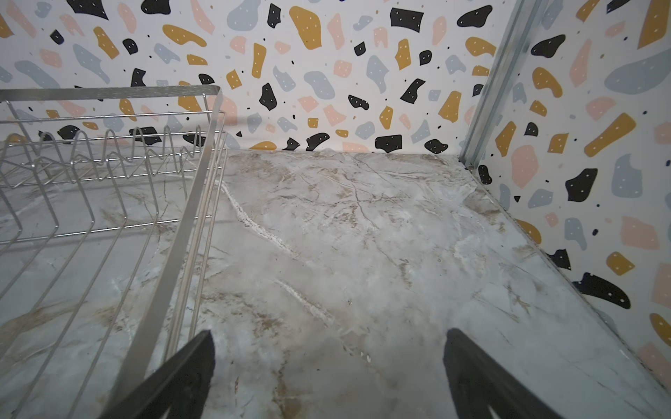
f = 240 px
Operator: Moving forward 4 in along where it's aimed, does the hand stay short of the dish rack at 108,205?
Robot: yes
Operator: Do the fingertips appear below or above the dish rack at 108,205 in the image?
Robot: below
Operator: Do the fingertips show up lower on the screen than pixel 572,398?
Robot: no
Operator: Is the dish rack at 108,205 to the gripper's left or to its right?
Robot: left
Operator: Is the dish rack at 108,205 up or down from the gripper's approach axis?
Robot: down
